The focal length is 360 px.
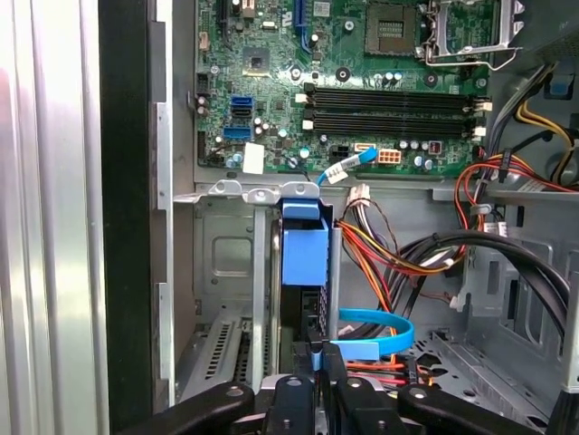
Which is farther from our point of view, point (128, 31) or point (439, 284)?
point (439, 284)

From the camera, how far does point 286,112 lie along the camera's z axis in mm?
299

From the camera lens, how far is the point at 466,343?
327 mm

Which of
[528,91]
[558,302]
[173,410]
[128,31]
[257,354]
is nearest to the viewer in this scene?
[173,410]

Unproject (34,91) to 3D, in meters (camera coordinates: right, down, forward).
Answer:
(-0.219, -0.112, 0.304)

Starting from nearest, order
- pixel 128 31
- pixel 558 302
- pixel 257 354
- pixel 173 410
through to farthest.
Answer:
1. pixel 173 410
2. pixel 128 31
3. pixel 257 354
4. pixel 558 302

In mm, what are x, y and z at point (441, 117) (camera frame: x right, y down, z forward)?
(130, -89, 302)

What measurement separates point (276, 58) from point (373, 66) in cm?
8.1

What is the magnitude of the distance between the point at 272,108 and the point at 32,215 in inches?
9.19

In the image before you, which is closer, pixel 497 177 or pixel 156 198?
pixel 156 198

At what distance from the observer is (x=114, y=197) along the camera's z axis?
14.5 centimetres

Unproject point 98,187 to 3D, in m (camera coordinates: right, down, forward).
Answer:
(-0.170, -0.031, 0.315)

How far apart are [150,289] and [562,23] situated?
0.305 metres

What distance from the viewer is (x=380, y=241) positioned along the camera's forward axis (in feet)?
0.962

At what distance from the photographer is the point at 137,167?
0.144 metres

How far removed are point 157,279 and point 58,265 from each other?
225 mm

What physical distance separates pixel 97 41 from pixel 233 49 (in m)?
0.172

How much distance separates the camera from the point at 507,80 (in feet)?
1.033

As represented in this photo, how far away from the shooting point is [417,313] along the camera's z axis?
0.338 meters

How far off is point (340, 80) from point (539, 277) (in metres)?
0.206

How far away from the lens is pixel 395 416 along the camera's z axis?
9.0 centimetres

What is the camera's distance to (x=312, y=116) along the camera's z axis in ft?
0.937
